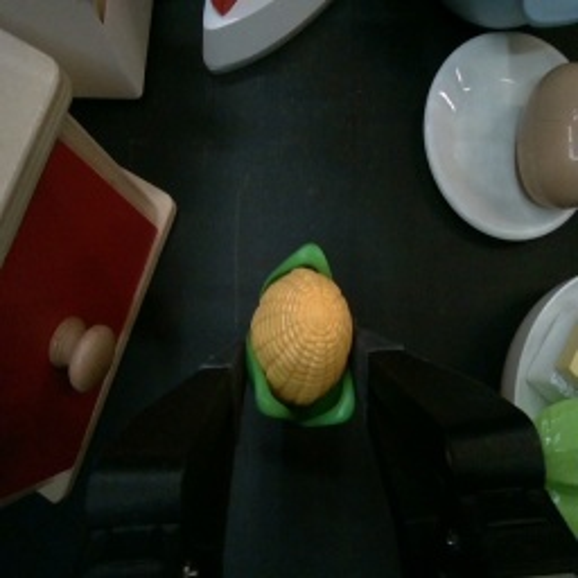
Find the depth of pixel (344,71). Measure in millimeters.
214 mm

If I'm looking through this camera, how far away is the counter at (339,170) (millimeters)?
208 mm

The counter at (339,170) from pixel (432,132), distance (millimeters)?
54 mm

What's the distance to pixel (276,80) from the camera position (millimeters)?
216 mm

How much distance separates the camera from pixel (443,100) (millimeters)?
201 mm

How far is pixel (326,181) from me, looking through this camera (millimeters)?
208 mm

